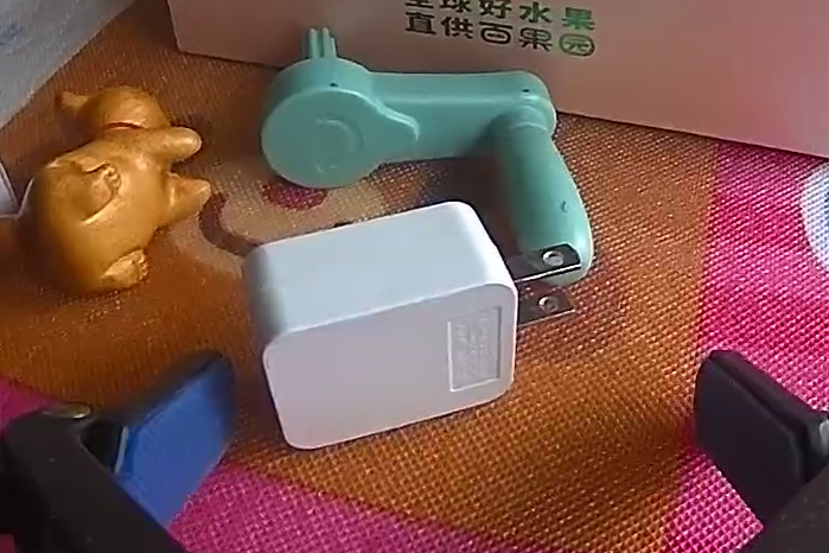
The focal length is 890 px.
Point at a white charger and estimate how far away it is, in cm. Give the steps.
Position in the image: (380, 325)
Edge pixels: (261, 353), (515, 289)
Size in the image = sqrt((515 - 261)**2 + (353 - 289)**2) = 262 px
Real size ~ 4.2 cm
Depth = focal length * real size / size in the image = 890 * 4.2 / 262 = 14.3 cm
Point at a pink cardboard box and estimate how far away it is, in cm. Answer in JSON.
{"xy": [743, 4], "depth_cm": 19.3}
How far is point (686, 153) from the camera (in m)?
0.21
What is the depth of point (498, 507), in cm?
14.2
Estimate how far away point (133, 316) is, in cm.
17.6
